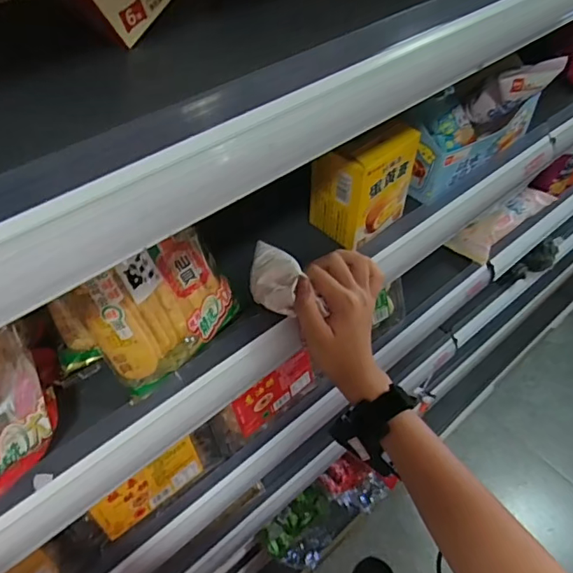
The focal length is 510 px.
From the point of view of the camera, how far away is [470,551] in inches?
15.19

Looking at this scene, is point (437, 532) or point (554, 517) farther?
point (554, 517)

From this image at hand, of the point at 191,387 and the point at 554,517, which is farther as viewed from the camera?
the point at 554,517

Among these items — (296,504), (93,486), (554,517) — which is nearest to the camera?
(93,486)

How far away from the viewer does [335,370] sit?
0.457 meters

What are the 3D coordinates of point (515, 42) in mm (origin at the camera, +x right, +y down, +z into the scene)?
(195, -208, 432)

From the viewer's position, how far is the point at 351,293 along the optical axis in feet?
1.491

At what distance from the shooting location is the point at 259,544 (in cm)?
100.8

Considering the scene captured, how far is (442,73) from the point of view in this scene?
1.236ft

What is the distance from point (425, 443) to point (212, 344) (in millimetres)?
199

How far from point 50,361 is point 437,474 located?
328 mm

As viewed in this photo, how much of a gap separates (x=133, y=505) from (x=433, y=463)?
0.324 m

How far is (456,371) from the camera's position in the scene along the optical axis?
1.329 m

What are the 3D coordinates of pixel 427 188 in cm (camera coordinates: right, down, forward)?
(15.8, -11.0, 56.7)

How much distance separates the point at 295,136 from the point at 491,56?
0.216 metres

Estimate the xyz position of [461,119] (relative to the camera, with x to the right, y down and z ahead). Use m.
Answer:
(0.203, -0.194, 0.588)

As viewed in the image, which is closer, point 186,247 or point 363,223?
point 186,247

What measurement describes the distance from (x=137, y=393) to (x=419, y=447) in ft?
0.780

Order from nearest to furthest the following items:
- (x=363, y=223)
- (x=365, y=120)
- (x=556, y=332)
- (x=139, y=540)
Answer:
(x=365, y=120), (x=363, y=223), (x=139, y=540), (x=556, y=332)

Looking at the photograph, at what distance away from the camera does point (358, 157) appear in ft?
1.494

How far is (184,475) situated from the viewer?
0.580m

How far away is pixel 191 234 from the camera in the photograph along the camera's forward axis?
42.9 centimetres

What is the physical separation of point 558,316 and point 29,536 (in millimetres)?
1907
